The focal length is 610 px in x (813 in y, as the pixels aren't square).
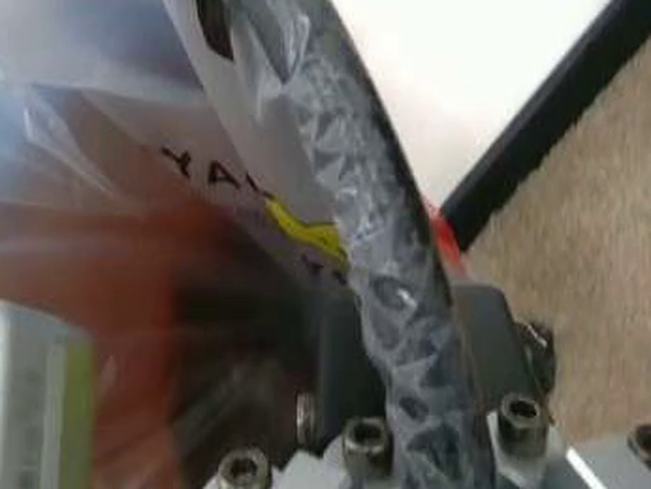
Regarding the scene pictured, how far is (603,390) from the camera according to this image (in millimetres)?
438

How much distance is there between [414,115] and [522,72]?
0.10 metres

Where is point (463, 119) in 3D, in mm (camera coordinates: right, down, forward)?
(114, -76, 501)

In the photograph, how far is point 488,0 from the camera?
46.3 centimetres

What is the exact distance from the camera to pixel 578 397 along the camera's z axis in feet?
1.46

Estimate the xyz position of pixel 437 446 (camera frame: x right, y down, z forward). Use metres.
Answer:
(0.015, 0.021, 0.083)

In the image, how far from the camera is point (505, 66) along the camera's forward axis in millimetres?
495

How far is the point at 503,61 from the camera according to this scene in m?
0.49

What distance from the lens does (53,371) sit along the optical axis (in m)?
0.13

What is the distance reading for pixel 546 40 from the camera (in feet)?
1.64

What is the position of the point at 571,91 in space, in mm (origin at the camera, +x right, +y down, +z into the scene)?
(211, -98, 523)

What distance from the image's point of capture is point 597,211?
497mm

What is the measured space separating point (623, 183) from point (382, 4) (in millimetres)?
229

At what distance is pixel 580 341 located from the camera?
18.24 inches

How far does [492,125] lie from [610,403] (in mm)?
192
